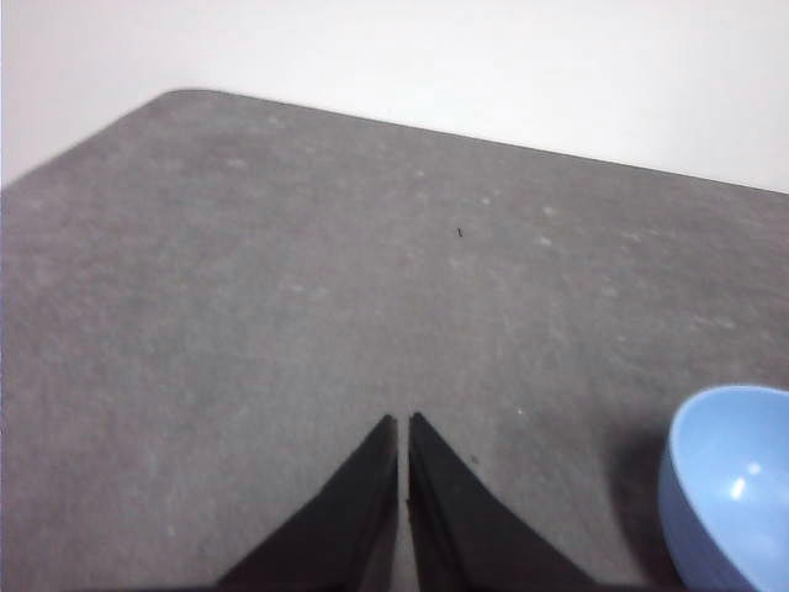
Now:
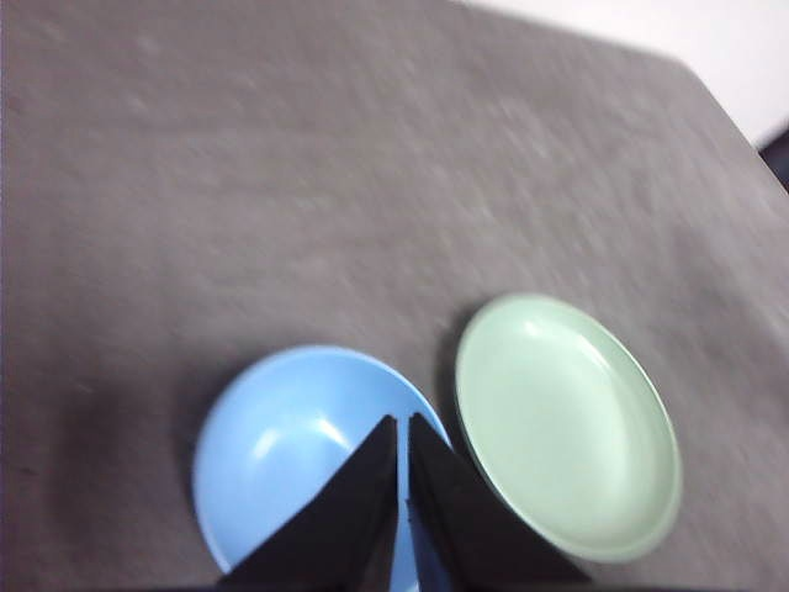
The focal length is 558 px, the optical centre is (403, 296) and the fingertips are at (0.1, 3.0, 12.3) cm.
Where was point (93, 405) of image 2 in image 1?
[528, 425]
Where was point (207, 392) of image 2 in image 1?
[632, 445]
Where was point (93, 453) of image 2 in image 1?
[529, 461]
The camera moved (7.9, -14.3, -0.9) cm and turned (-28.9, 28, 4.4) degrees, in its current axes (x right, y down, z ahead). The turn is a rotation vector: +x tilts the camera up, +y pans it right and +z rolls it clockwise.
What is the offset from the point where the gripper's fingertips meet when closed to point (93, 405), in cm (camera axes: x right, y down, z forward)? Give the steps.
In image 1: (528, 425)
Lens distortion: small
Without the rotation = (528, 425) rotated by (28.9, -28, -4.4) degrees = (242, 132)
Disparity in y = 132 - 405 = -273 px
Pixels from centre = 132 - 296 = -164 px
Depth = (focal length * move down - pixels from centre * move ahead) / disparity = (558 * (-14.3) - (-164) * (-0.9)) / (-273) = (-7979.4 - 147.6) / (-273) = -8127 / (-273) = 29.8 cm
Right of the camera ≈ -16.4 cm
Down from the camera ≈ 5.8 cm
From the fingertips = (right, down, depth) - fingertips = (-16.4, 5.8, 29.8) - (0.1, 3.0, 12.3) = (-16.5, 2.8, 17.5) cm
If I closed now, would that point be between the fingertips? no
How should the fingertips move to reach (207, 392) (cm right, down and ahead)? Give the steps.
In image 1: (632, 445)
Lens distortion: small
Without the rotation = (632, 445) rotated by (28.9, -28, -4.4) degrees = (341, 145)
Disparity in y = 145 - 392 = -247 px
Pixels from centre = 145 - 296 = -151 px
Depth = (focal length * move down - pixels from centre * move ahead) / disparity = (558 * (-14.3) - (-151) * (-0.9)) / (-247) = (-7979.4 - 135.9) / (-247) = -8115.3 / (-247) = 32.9 cm
Right of the camera = (x - centre x) * depth / focal length = (207 - 403) * 32.9 / 558 = -11.6 cm
Down from the camera = (y - centre y) * depth / focal length = (392 - 296) * 32.9 / 558 = 5.7 cm
From the fingertips = (right, down, depth) - fingertips = (-11.6, 5.7, 32.9) - (0.1, 3.0, 12.3) = (-11.7, 2.7, 20.6) cm
If I closed now, would that point be between the fingertips? no
